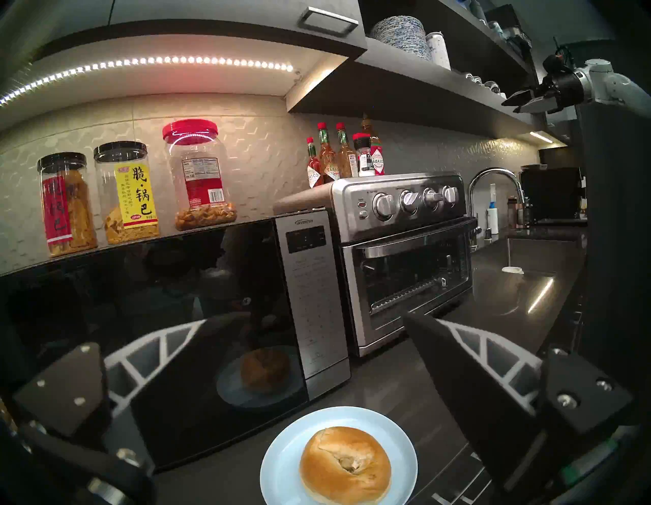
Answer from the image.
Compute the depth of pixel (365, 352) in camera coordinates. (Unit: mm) Roughly 446 mm from the viewpoint.
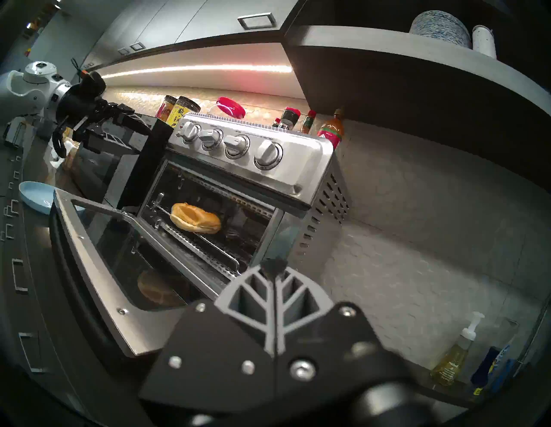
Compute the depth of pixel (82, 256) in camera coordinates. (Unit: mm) Roughly 203 mm from the viewpoint.
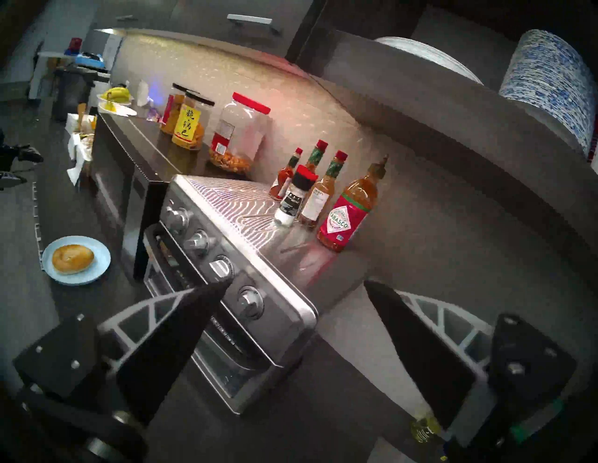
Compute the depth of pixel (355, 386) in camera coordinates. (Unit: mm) Roughly 613 mm from the viewpoint.
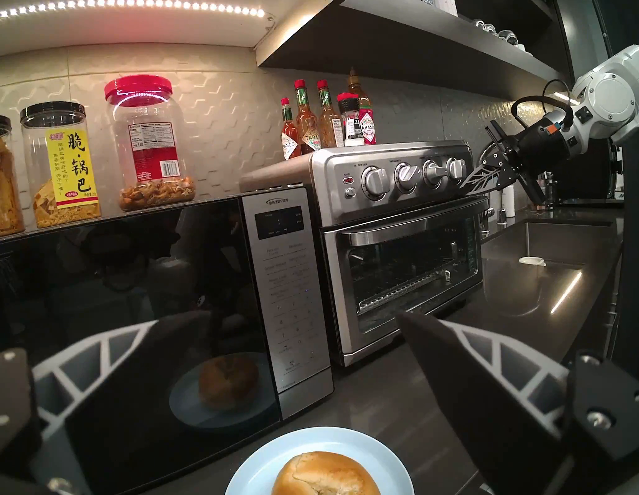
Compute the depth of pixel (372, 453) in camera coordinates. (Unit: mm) Roughly 317 mm from the viewpoint.
